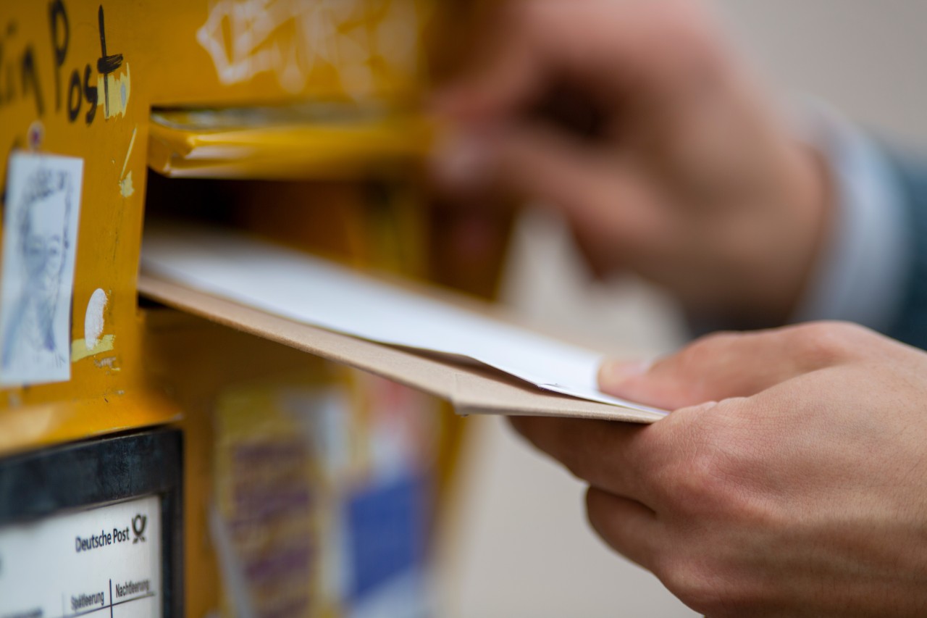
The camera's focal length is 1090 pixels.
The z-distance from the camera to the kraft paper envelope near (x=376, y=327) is 12.1 in.
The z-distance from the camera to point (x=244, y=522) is 12.7 in.
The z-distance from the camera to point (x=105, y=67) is 10.4 in.
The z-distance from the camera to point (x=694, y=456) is 10.3 in.
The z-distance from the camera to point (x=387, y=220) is 17.6 in.
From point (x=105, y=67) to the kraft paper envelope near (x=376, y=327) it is 3.9 in.
